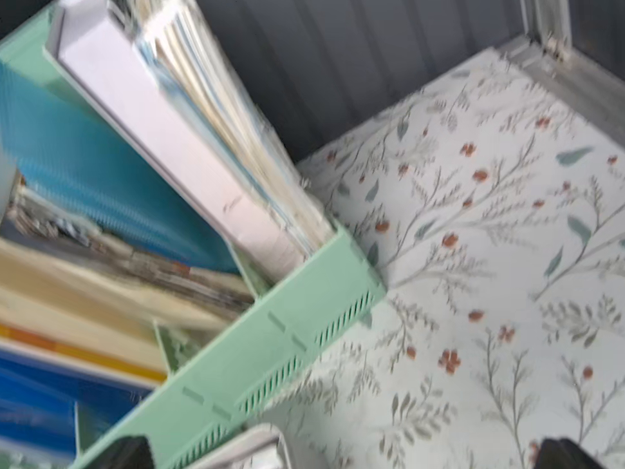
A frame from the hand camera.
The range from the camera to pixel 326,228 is 33 cm.
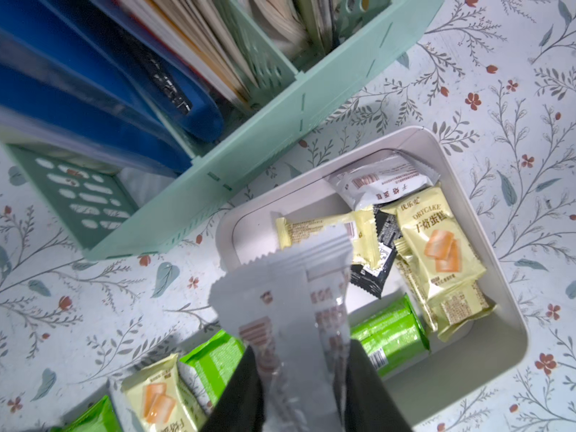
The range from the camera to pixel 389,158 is 21 cm.
